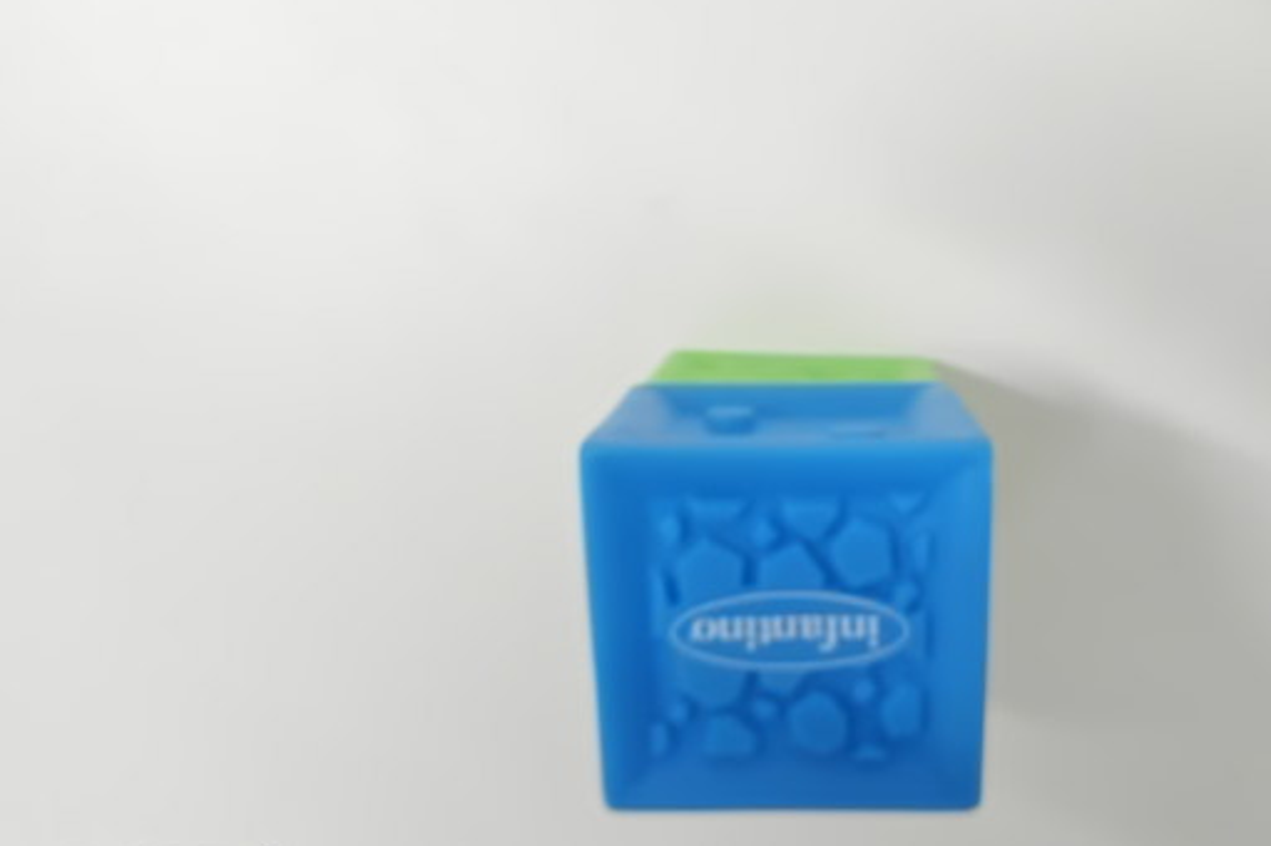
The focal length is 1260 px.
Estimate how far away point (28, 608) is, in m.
0.274
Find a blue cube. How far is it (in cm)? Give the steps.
Location: (787, 506)
Opposite edges: (590, 582), (988, 582)
Span in the image = 988 - 590 = 398 px
Real span ≈ 5.3 cm
Distance = focal length × real span / span in the image = 1260 × 5.3 / 398 = 16.8 cm
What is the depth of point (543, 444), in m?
0.264
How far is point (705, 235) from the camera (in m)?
0.252
